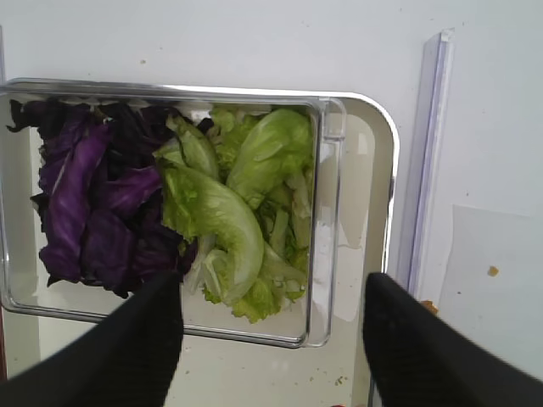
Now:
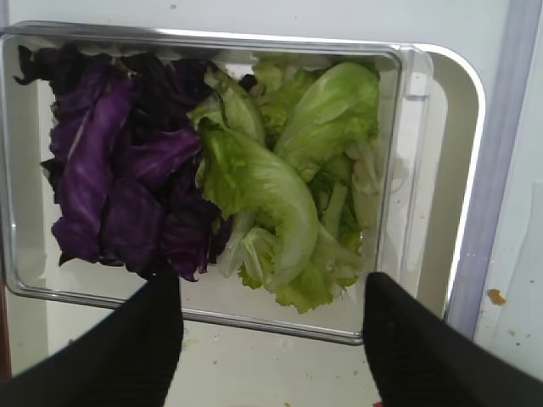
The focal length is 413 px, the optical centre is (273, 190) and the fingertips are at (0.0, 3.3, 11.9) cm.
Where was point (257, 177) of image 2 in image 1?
[210, 206]
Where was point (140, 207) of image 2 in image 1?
[114, 233]
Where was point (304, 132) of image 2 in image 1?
[247, 168]
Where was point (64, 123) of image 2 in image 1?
[50, 163]
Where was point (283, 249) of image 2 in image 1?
[235, 267]
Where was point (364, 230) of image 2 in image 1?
[305, 249]
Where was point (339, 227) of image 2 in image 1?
[285, 247]
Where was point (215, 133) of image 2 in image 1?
[170, 170]
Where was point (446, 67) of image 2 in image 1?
[369, 110]
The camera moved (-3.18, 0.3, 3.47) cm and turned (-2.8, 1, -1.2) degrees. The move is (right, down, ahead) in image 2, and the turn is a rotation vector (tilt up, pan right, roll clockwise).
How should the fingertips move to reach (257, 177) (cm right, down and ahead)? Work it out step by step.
Same point in image 1: (210, 206)
Lens distortion: small
Corrected for the turn = (210, 206) rotated by (2.8, -1, 1.2) degrees = (203, 184)
Disparity in x = 203 - 257 = -54 px
Pixels from centre = 203 - 273 = -70 px
Depth = (focal length · move right - pixels from centre · move ahead) / disparity = (413 · (-3.18) - (-70) · 3.47) / (-54) = (-1313.34 - (-242.9)) / (-54) = -1070.44 / (-54) = 19.8 cm
Right of the camera = (x - centre x) · depth / focal length = (257 - 273) · 19.8 / 413 = -0.8 cm
Down from the camera = (y - centre y) · depth / focal length = (177 - 190) · 19.8 / 413 = -0.6 cm
From the fingertips = (right, down, depth) - fingertips = (-0.8, -0.6, 19.8) - (0.0, 3.3, 11.9) = (-0.8, -3.9, 7.9) cm
Between the fingers? no
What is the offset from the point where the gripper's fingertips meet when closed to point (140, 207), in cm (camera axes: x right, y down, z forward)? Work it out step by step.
Same point in image 1: (114, 233)
Lens distortion: small
Corrected for the turn = (114, 233) rotated by (2.8, -1, 1.2) degrees = (106, 209)
Disparity in x = 106 - 140 = -34 px
Pixels from centre = 106 - 273 = -167 px
Depth = (focal length · move right - pixels from centre · move ahead) / disparity = (413 · (-3.18) - (-167) · 3.47) / (-34) = (-1313.34 - (-579.49)) / (-34) = -733.85 / (-34) = 21.6 cm
Right of the camera = (x - centre x) · depth / focal length = (140 - 273) · 21.6 / 413 = -7.0 cm
Down from the camera = (y - centre y) · depth / focal length = (207 - 190) · 21.6 / 413 = 0.9 cm
From the fingertips = (right, down, depth) - fingertips = (-7.0, 0.9, 21.6) - (0.0, 3.3, 11.9) = (-7.0, -2.4, 9.7) cm
Between the fingers? no
